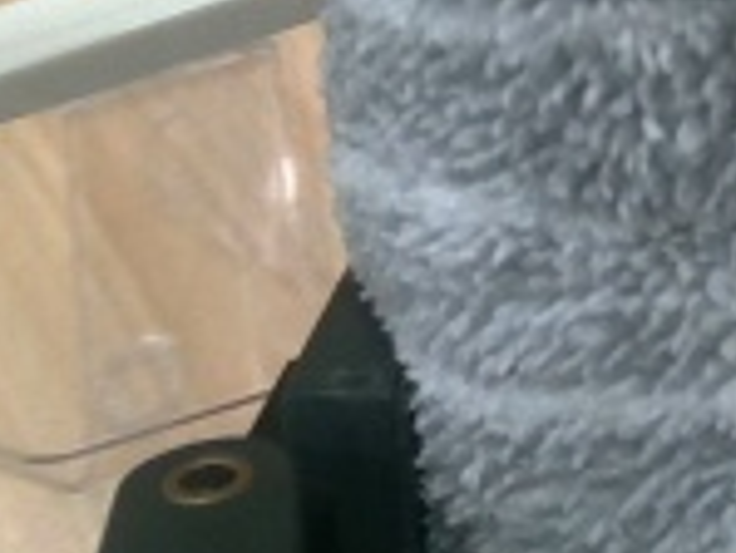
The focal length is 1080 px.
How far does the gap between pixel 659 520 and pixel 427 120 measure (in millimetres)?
30

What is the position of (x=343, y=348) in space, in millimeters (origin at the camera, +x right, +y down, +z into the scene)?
(-1, 5, 80)

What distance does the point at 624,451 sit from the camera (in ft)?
0.224

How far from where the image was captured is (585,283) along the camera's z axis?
0.068 m

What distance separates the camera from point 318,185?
189mm

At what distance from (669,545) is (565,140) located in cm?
2.7

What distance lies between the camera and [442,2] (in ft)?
0.226

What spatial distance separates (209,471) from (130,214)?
130 mm

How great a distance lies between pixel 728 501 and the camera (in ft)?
0.217

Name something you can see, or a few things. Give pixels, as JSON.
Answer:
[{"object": "clear panel", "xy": [165, 229]}]

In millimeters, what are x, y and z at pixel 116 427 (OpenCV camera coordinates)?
(-39, 24, 184)

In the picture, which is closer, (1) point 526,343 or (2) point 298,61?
(1) point 526,343

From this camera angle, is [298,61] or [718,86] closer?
[718,86]

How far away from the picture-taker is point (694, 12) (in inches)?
2.39

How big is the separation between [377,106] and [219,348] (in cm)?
11.3

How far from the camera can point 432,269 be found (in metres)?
0.074

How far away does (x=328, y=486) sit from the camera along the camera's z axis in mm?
77
